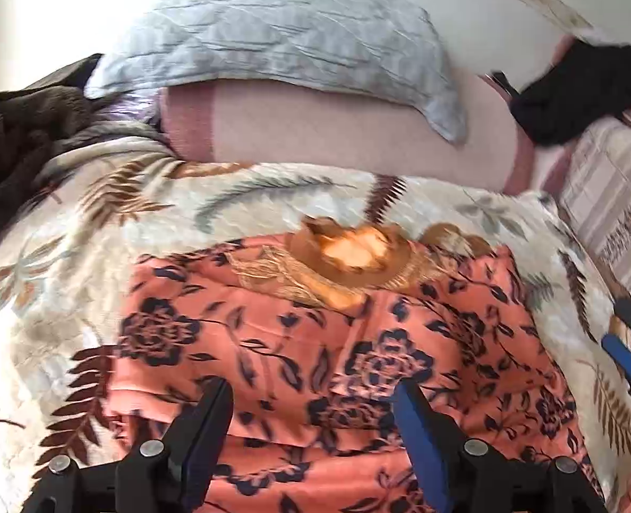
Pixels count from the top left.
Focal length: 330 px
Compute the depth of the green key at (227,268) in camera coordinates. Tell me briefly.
No green key in view, so I can't say.
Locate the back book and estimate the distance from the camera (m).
I don't see any back book in this image.
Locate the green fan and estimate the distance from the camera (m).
This photo doesn't show any green fan.
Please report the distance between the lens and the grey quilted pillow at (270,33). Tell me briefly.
The grey quilted pillow at (270,33) sits about 0.395 m away.
